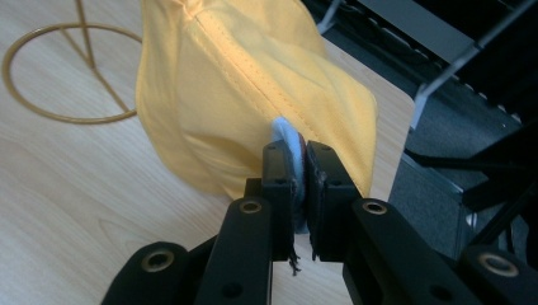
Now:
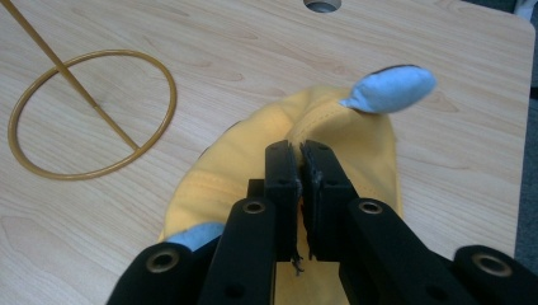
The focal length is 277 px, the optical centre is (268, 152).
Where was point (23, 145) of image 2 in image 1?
[16, 81]
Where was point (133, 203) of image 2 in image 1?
[118, 152]
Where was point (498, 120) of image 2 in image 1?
[384, 154]
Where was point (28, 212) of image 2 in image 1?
[17, 138]
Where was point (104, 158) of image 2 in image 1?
[96, 111]
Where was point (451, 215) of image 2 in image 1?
hidden
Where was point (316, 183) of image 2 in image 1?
on the gripper
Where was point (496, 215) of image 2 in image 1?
hidden
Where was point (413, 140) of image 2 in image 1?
hidden
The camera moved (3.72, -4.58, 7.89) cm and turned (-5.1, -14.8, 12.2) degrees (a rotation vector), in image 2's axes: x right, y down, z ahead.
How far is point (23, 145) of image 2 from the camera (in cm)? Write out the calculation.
In image 1: (16, 81)
Lens distortion: small
Corrected for the turn = (16, 81) rotated by (5.1, 14.8, -12.2) degrees = (111, 109)
Parallax in x = 111 - 23 = 88 px
Pixels from centre = 111 - 268 = -157 px
Depth = (focal length · move right - pixels from centre · move ahead) / parallax = (277 · 3.72 - (-157) · 7.89) / 88 = (1030.44 - (-1238.73)) / 88 = 2269.17 / 88 = 25.8 cm
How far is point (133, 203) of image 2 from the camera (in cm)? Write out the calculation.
In image 1: (118, 152)
Lens distortion: small
Corrected for the turn = (118, 152) rotated by (5.1, 14.8, -12.2) degrees = (201, 150)
Parallax in x = 201 - 133 = 68 px
Pixels from centre = 201 - 268 = -67 px
Depth = (focal length · move right - pixels from centre · move ahead) / parallax = (277 · 3.72 - (-67) · 7.89) / 68 = (1030.44 - (-528.63)) / 68 = 1559.07 / 68 = 22.9 cm
